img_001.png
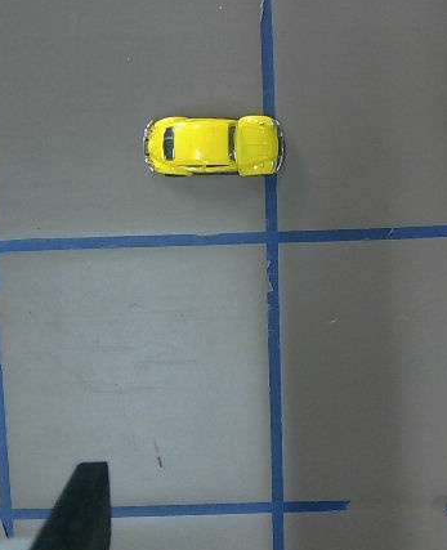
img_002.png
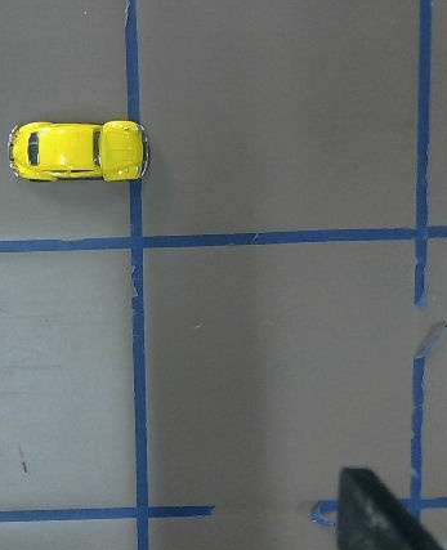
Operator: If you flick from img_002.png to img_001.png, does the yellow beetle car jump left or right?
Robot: Right.
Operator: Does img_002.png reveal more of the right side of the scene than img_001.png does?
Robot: Yes.
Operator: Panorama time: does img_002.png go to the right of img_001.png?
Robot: Yes.
